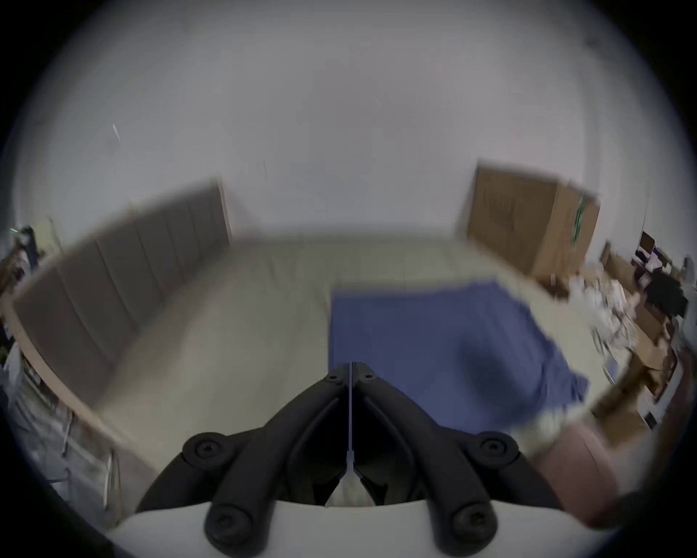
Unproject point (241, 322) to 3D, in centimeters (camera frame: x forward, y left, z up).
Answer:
(48.2, 27.9, -11.1)

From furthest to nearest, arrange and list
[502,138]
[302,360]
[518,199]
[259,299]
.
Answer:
[502,138]
[518,199]
[259,299]
[302,360]

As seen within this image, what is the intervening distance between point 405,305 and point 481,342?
22.6 centimetres

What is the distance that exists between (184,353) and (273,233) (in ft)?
2.64

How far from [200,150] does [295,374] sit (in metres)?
1.28

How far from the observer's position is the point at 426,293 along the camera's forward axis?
0.60 meters

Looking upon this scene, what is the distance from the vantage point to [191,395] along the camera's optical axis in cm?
29.3

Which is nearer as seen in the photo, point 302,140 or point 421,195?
point 302,140

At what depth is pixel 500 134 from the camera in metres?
0.86

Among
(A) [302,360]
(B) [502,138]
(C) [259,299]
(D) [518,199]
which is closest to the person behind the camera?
(A) [302,360]

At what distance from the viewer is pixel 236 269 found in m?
0.72

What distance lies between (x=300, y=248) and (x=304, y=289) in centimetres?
31.8

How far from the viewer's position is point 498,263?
79.6cm

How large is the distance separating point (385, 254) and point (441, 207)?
62.9 centimetres

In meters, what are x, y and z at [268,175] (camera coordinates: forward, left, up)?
(0.977, 0.436, 0.567)

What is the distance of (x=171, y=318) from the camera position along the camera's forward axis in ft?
1.55

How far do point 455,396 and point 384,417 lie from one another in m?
0.36

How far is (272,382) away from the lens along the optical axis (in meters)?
0.35

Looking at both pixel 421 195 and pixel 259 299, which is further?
pixel 421 195

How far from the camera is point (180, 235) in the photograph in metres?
0.64

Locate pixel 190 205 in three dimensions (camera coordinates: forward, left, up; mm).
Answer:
(695, 693, 329)

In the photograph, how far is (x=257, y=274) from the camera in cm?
68.8

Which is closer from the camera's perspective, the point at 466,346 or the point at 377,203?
the point at 466,346
